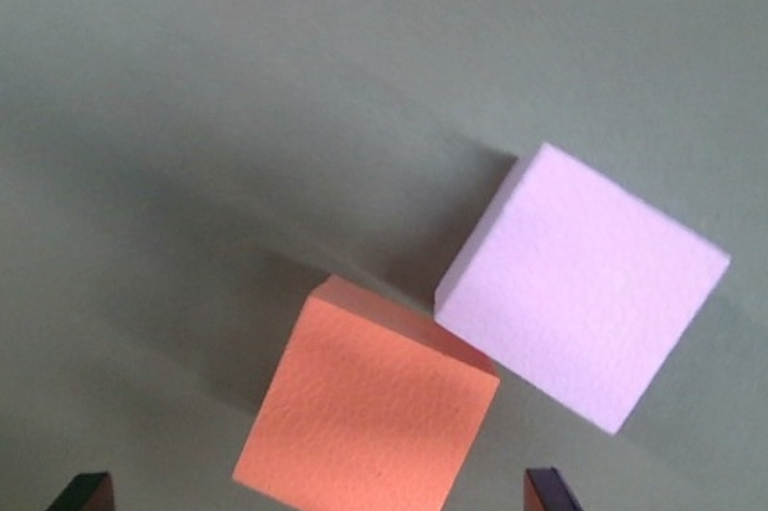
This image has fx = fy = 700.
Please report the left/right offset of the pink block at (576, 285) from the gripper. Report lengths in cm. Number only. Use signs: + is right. +7.0
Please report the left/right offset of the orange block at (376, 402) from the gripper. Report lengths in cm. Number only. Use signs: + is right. +1.4
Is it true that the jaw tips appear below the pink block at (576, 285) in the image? yes
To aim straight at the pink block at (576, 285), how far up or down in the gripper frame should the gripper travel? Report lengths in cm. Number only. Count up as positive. +3.9
